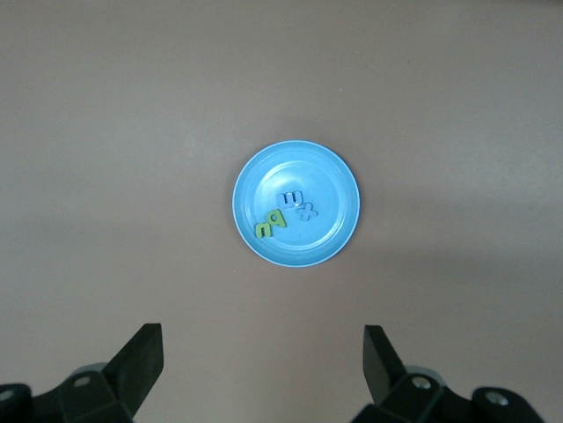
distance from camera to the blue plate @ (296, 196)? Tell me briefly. In camera coordinates, the blue plate @ (296, 196) has a depth of 55.2cm.
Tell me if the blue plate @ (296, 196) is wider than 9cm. Yes
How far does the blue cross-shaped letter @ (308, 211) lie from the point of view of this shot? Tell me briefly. Seen from the camera, the blue cross-shaped letter @ (308, 211) lies at a depth of 55.2cm.
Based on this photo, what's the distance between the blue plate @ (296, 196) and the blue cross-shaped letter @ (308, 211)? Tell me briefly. Between the blue plate @ (296, 196) and the blue cross-shaped letter @ (308, 211), the distance is 3.2cm.
